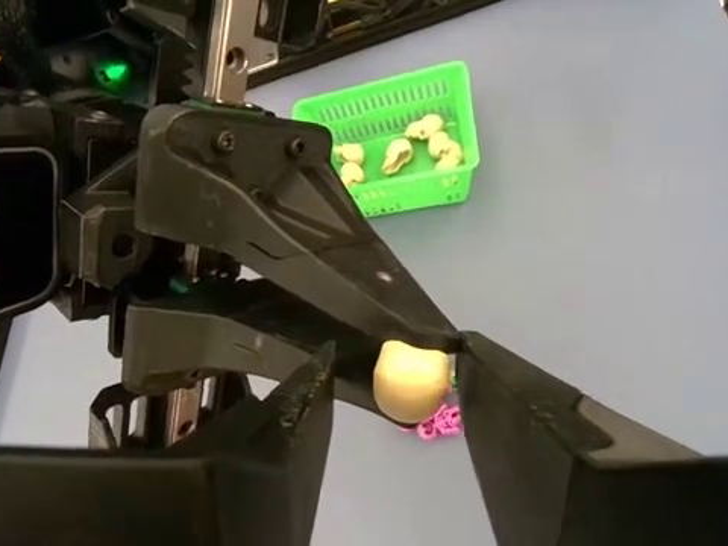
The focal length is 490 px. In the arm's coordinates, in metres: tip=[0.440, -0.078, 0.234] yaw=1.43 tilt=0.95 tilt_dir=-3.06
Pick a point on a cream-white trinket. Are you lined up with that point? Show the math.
Cream-white trinket: at (407, 384)
Going straight down, the gripper lands at: (392, 363)
Error right in the picture ≈ 0.004 m
Error up in the picture ≈ -0.008 m
Picture right, in the arm's axes = (cos(yaw), sin(yaw)) = (cos(1.43), sin(1.43)) = (0.140, 0.990)
Picture up, in the arm's axes = (-sin(yaw), cos(yaw)) = (-0.990, 0.140)
Move = error right × picture right + error up × picture up = 0.004 × (0.140, 0.990) + (-0.008) × (-0.990, 0.140) = (0.008, 0.003) m
New position = tip + move = (0.440, -0.078) + (0.008, 0.003) = (0.448, -0.075) m
Length of the move = √(0.008² + 0.003²) = 0.009 m
Lined up (within 0.02 m)? 0.009 < 0.02, so yes
